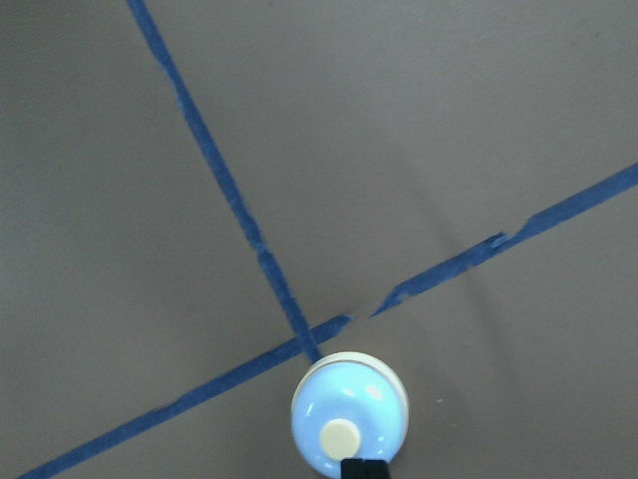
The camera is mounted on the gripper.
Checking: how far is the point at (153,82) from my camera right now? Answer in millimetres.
about 289 millimetres

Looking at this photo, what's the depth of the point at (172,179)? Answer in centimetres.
about 28.6 centimetres

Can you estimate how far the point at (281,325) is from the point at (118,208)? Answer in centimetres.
about 12.9 centimetres

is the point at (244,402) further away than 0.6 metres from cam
no

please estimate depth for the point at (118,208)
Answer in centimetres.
about 29.3 centimetres

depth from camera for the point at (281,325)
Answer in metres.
about 0.273 metres

